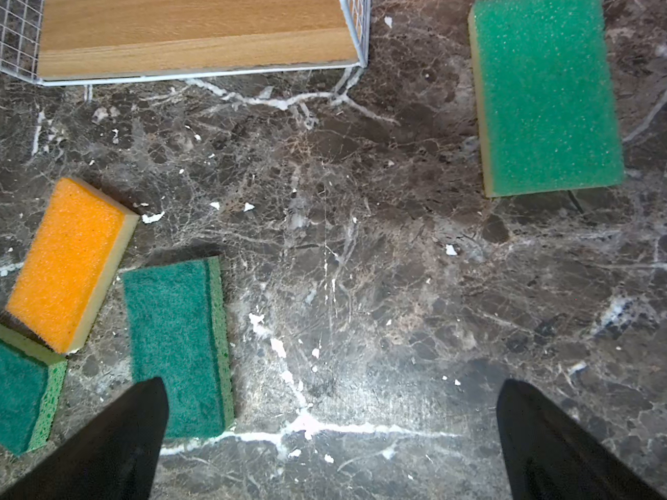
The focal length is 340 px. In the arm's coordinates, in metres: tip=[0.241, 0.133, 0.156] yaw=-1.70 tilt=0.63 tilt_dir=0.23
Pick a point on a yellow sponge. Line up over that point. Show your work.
Yellow sponge: at (86, 228)
Where the gripper would land: (383, 308)
Error right in the picture ≈ -0.233 m
Error up in the picture ≈ 0.052 m
Picture right, in the arm's axes = (cos(yaw), sin(yaw)) = (cos(-1.70), sin(-1.70)) = (-0.129, -0.992)
Picture up, in the arm's axes = (-sin(yaw), cos(yaw)) = (0.992, -0.129)
Move = error right × picture right + error up × picture up = -0.233 × (-0.129, -0.992) + 0.052 × (0.992, -0.129) = (0.082, 0.224) m
Goal = tip + move = (0.241, 0.133) + (0.082, 0.224) = (0.323, 0.357) m
Distance to move = √(0.082² + 0.224²) = 0.239 m
Lined up before the move (within 0.02 m)? 0.239 ≥ 0.02, so no
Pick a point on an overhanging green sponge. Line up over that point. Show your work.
Overhanging green sponge: at (175, 301)
Where the gripper would land: (383, 308)
Error right in the picture ≈ -0.148 m
Error up in the picture ≈ 0.002 m
Picture right, in the arm's axes = (cos(yaw), sin(yaw)) = (cos(-1.70), sin(-1.70)) = (-0.129, -0.992)
Picture up, in the arm's axes = (-sin(yaw), cos(yaw)) = (0.992, -0.129)
Move = error right × picture right + error up × picture up = -0.148 × (-0.129, -0.992) + 0.002 × (0.992, -0.129) = (0.021, 0.147) m
Goal = tip + move = (0.241, 0.133) + (0.021, 0.147) = (0.262, 0.280) m
Distance to move = √(0.021² + 0.147²) = 0.148 m
Lined up before the move (within 0.02 m)? 0.148 ≥ 0.02, so no
